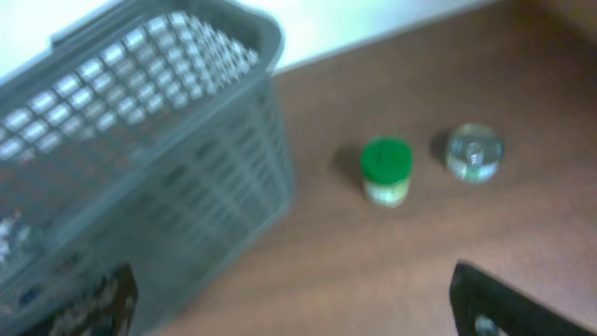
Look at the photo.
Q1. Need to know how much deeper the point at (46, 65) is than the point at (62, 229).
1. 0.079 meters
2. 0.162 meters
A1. 2

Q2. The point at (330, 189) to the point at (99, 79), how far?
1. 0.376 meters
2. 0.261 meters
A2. 1

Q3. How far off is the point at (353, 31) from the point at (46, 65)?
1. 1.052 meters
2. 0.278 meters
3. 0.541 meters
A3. 3

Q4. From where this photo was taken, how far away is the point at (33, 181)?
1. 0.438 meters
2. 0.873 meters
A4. 1

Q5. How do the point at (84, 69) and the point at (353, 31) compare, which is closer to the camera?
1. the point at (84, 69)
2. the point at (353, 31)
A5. 1

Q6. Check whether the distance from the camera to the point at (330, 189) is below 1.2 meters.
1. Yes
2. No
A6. 1

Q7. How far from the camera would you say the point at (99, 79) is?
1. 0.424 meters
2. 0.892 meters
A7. 1

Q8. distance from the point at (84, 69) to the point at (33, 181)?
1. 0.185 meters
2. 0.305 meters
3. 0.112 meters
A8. 1

